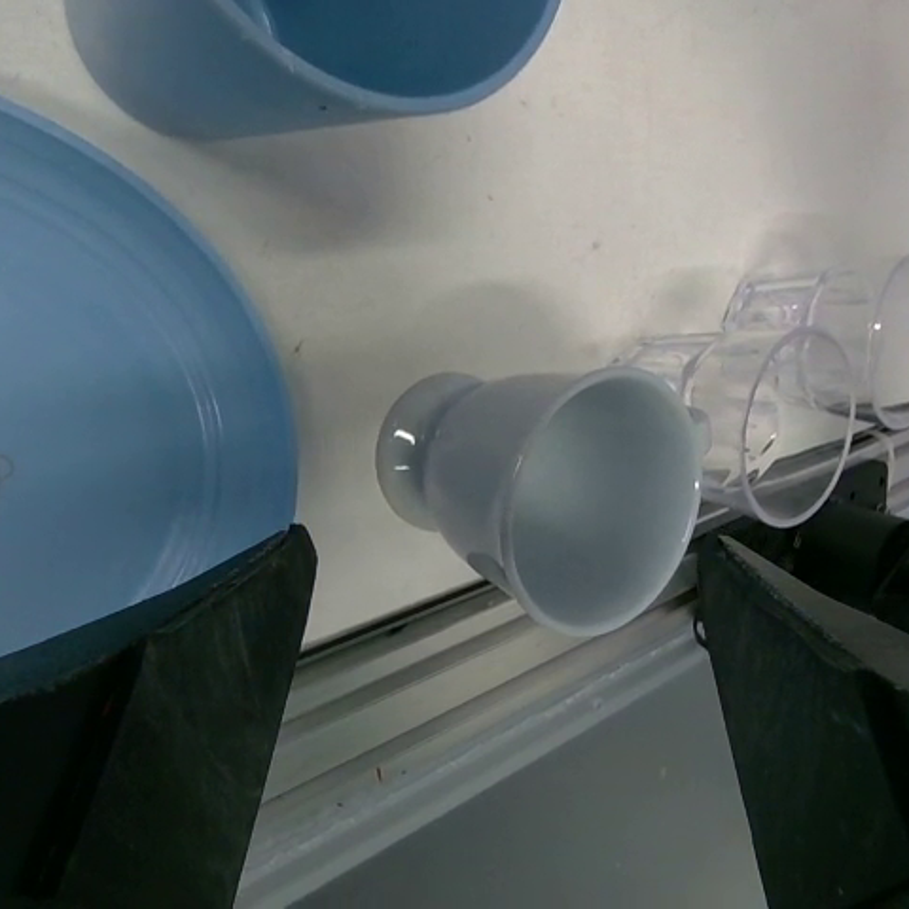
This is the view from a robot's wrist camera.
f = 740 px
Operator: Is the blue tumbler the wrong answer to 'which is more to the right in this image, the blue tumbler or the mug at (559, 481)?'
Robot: Yes.
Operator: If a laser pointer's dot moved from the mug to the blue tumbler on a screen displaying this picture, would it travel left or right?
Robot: Left.
